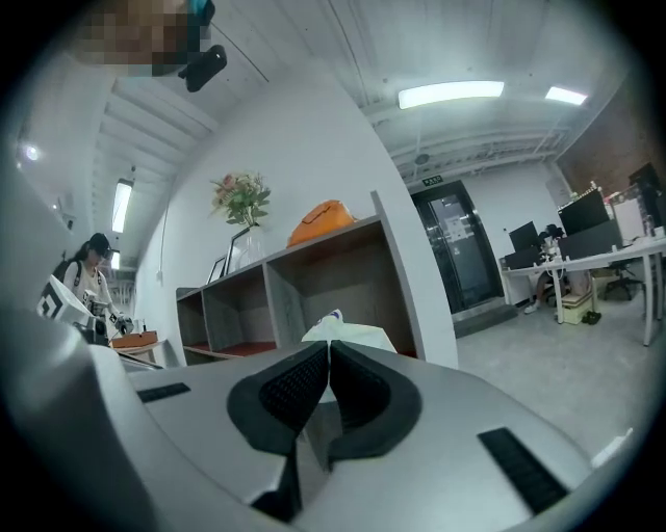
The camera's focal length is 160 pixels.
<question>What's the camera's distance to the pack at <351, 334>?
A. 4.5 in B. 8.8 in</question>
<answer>A</answer>
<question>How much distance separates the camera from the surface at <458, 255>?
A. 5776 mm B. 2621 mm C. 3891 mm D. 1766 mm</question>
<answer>B</answer>
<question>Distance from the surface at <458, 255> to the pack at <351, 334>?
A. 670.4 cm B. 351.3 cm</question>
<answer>B</answer>
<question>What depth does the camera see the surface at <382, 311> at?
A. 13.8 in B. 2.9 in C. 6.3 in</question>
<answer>A</answer>
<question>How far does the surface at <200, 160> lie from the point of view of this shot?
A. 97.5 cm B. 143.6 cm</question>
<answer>A</answer>
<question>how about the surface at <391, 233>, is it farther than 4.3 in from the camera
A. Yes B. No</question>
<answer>A</answer>
